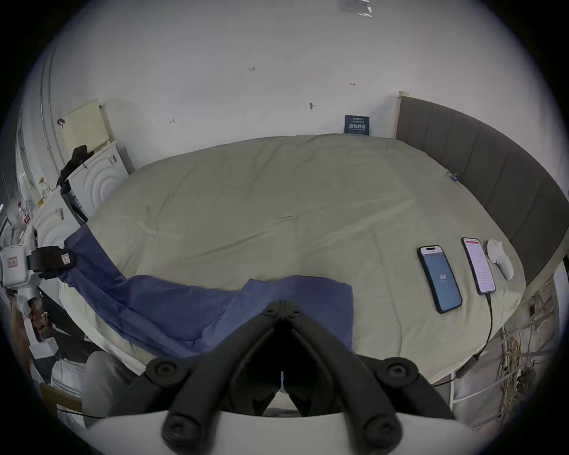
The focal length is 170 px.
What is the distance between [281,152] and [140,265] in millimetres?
673

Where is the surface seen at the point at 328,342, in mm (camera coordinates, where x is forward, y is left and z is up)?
(61, -19, -50)

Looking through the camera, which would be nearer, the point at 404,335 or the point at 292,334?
the point at 292,334

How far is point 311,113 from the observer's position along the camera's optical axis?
0.896 metres

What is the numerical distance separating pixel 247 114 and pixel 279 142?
1.122ft

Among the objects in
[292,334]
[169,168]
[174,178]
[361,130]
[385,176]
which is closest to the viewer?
[292,334]

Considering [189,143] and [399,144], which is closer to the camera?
[399,144]

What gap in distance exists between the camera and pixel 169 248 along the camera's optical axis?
34.9 centimetres

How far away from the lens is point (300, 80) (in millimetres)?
746

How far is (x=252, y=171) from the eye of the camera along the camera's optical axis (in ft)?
1.886

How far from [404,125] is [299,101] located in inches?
26.04

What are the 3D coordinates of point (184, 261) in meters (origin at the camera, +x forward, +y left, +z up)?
(0.320, 0.218, -0.073)

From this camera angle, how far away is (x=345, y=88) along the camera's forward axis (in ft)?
2.491

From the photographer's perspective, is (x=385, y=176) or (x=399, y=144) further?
(x=399, y=144)

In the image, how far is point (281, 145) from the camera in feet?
2.541

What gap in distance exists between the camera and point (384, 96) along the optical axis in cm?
74.7

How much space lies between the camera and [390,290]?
242 millimetres

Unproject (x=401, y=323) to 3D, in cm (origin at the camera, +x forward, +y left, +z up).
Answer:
(19.8, -18.7, -15.2)

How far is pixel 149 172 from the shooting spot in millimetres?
827

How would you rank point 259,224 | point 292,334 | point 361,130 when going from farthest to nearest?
point 361,130 > point 259,224 > point 292,334

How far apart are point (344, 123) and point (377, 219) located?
0.894 meters

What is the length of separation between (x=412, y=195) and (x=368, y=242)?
252 mm

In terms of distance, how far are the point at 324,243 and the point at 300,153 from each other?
47.7 cm
